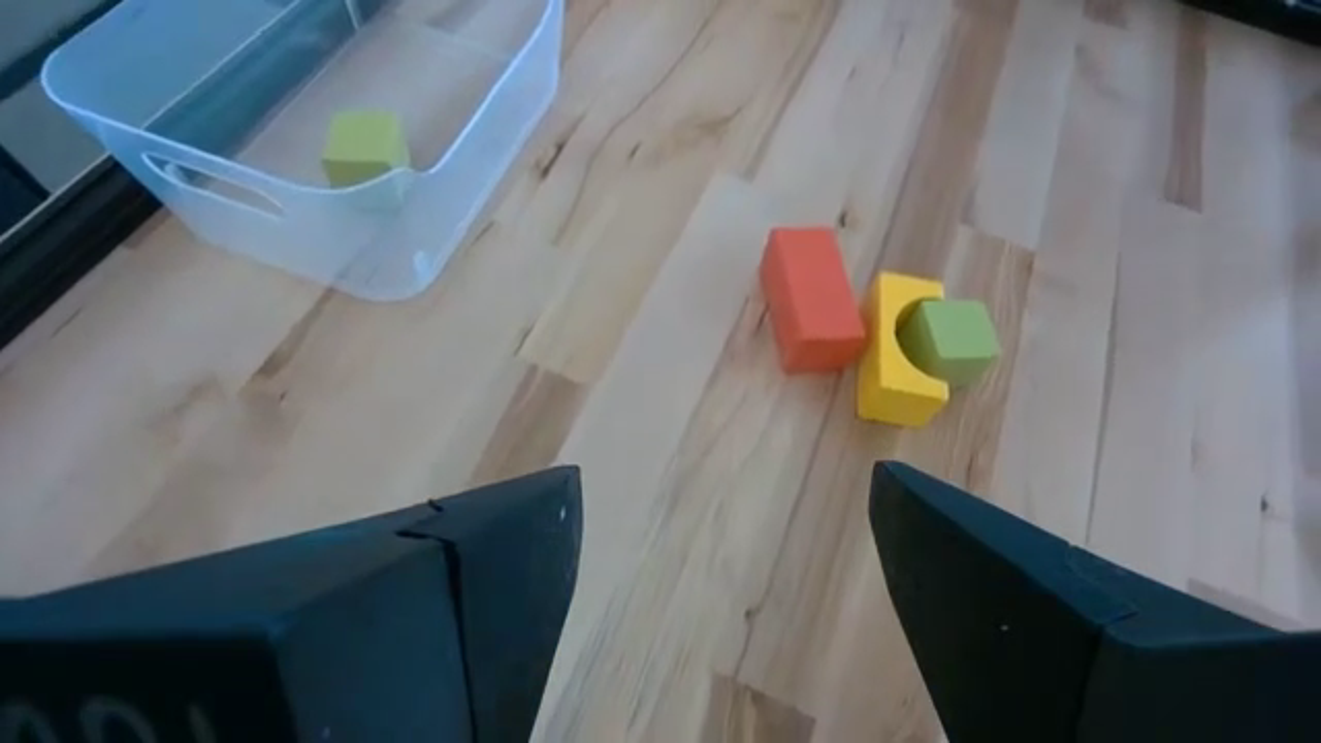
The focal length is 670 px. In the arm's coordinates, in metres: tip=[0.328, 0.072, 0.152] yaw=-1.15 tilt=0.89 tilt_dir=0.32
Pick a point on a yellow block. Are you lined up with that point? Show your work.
Yellow block: at (896, 356)
Spot straight below the gripper: (646, 649)
Offset right in the image ≈ 0.102 m
Offset up in the image ≈ 0.112 m
Image right, in the arm's axes = (cos(yaw), sin(yaw)) = (cos(-1.15), sin(-1.15)) = (0.408, -0.913)
Image up, in the arm's axes = (-sin(yaw), cos(yaw)) = (0.913, 0.408)
Move = offset right × image right + offset up × image up = 0.102 × (0.408, -0.913) + 0.112 × (0.913, 0.408) = (0.144, -0.047) m
Target = tip + move = (0.328, 0.072) + (0.144, -0.047) = (0.472, 0.025) m
Length of the move = √(0.144² + (-0.047)²) = 0.151 m
Lined up (within 0.02 m)? 0.151 ≥ 0.02, so no
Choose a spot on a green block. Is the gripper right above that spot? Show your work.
Green block: at (952, 337)
Spot straight below the gripper: (646, 649)
Offset right in the image ≈ 0.128 m
Offset up in the image ≈ 0.122 m
Image right, in the arm's axes = (cos(yaw), sin(yaw)) = (cos(-1.15), sin(-1.15)) = (0.408, -0.913)
Image up, in the arm's axes = (-sin(yaw), cos(yaw)) = (0.913, 0.408)
Move = offset right × image right + offset up × image up = 0.128 × (0.408, -0.913) + 0.122 × (0.913, 0.408) = (0.164, -0.067) m
Target = tip + move = (0.328, 0.072) + (0.164, -0.067) = (0.492, 0.005) m
Length of the move = √(0.164² + (-0.067)²) = 0.177 m
Lined up (within 0.02 m)? 0.177 ≥ 0.02, so no
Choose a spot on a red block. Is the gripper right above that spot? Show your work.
Red block: at (810, 296)
Spot straight below the gripper: (646, 649)
Offset right in the image ≈ 0.067 m
Offset up in the image ≈ 0.141 m
Image right, in the arm's axes = (cos(yaw), sin(yaw)) = (cos(-1.15), sin(-1.15)) = (0.408, -0.913)
Image up, in the arm's axes = (-sin(yaw), cos(yaw)) = (0.913, 0.408)
Move = offset right × image right + offset up × image up = 0.067 × (0.408, -0.913) + 0.141 × (0.913, 0.408) = (0.156, -0.004) m
Target = tip + move = (0.328, 0.072) + (0.156, -0.004) = (0.484, 0.068) m
Length of the move = √(0.156² + (-0.004)²) = 0.156 m
Lined up (within 0.02 m)? 0.156 ≥ 0.02, so no
